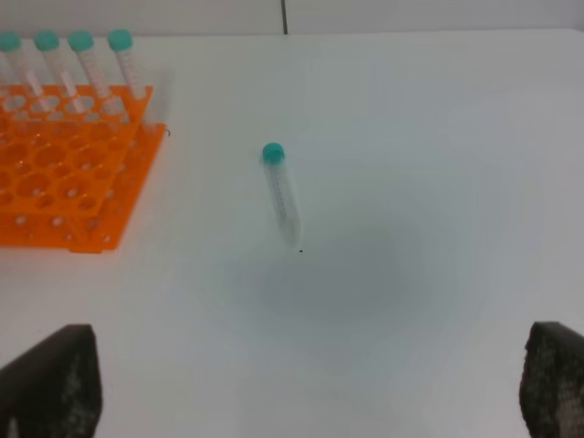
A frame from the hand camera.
am i left of the rack at pixel <63, 172>
1. Yes
2. No
2
What forward distance along the gripper's axis separates the fingertips from the rack at pixel <63, 172>?
1. 18.0 centimeters
2. 8.4 centimeters
3. 38.3 centimeters
3
